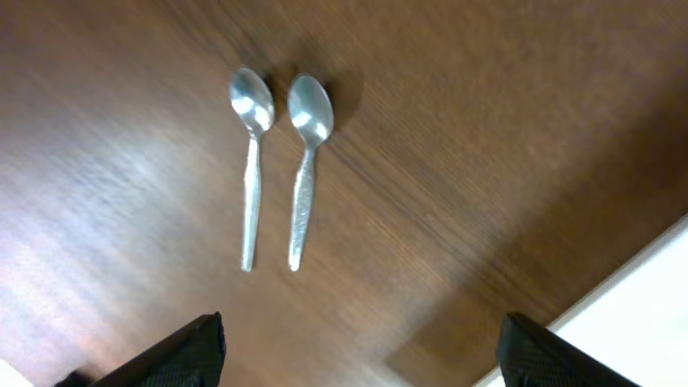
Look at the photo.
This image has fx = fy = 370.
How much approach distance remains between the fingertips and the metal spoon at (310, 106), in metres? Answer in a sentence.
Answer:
The gripper's remaining advance to be level with the metal spoon at (310, 106) is 0.142 metres.
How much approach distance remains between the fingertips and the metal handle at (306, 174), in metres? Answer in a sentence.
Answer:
The gripper's remaining advance to be level with the metal handle at (306, 174) is 0.152 metres.
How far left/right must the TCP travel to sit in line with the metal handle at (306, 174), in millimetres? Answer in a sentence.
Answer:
Seen from the wrist camera, the metal handle at (306, 174) is offset from the fingertips by 37 millimetres to the left.
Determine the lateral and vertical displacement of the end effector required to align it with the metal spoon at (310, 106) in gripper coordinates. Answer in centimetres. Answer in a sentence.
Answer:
To center the metal spoon at (310, 106) on the tool axis, the gripper moves 3.0 centimetres to the left and 3.0 centimetres up.
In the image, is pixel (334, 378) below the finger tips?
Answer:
Yes.
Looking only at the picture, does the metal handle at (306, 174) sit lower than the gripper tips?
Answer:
No.
